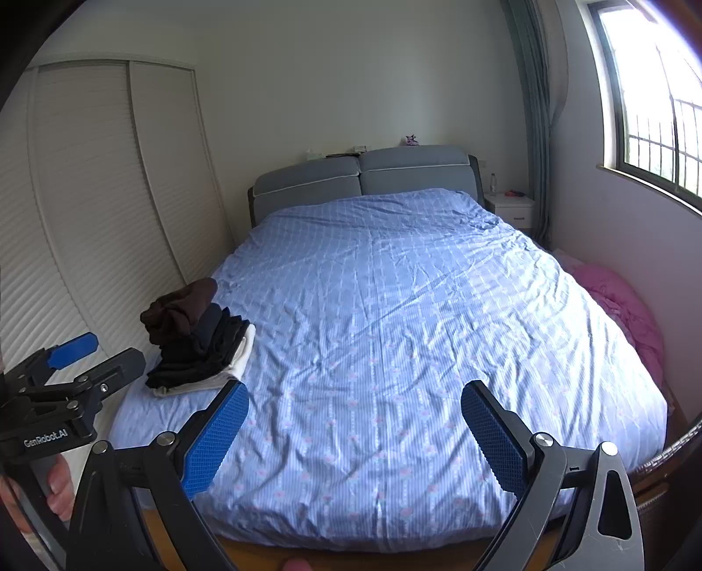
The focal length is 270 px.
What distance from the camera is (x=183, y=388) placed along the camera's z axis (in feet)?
2.274

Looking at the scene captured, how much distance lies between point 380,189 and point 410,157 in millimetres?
369

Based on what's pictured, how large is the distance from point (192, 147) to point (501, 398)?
2.714m

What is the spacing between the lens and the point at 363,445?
1.629ft

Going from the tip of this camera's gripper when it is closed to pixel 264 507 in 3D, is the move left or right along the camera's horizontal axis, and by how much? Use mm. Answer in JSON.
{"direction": "left", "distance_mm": 191}

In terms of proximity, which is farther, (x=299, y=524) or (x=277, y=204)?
(x=277, y=204)

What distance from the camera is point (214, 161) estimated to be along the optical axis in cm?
214.6

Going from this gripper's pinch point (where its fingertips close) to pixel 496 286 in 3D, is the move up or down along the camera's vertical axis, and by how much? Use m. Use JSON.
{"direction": "up", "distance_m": 0.086}

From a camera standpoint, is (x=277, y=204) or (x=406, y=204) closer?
(x=406, y=204)

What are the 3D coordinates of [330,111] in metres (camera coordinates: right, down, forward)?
(-0.206, -1.615, 1.877)

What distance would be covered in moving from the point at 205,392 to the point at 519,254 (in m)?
1.293

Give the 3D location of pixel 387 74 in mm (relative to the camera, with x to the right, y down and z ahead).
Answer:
(274, -1882, 1644)

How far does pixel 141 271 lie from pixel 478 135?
2830 millimetres

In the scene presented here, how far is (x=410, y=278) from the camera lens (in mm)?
979

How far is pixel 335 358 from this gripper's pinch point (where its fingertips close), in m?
0.602

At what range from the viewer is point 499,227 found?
125.7cm

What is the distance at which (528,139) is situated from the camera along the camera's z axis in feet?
5.446

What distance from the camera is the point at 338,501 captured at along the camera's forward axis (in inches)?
16.62

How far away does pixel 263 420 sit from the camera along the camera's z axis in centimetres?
58.1

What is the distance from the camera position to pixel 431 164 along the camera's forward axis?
183.2cm

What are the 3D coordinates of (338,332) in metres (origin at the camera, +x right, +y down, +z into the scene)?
(-0.048, 0.095, 0.797)

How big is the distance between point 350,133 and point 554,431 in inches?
93.47

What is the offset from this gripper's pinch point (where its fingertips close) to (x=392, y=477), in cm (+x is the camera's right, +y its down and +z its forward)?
(7.3, 30.6, 30.9)

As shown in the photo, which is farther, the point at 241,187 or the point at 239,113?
the point at 241,187

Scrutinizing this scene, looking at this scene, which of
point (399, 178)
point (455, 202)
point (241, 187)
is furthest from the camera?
point (241, 187)

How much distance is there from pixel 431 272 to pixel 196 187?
2.130 meters

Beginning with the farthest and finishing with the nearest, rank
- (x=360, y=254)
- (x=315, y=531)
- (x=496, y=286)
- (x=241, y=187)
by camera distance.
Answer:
1. (x=241, y=187)
2. (x=360, y=254)
3. (x=496, y=286)
4. (x=315, y=531)
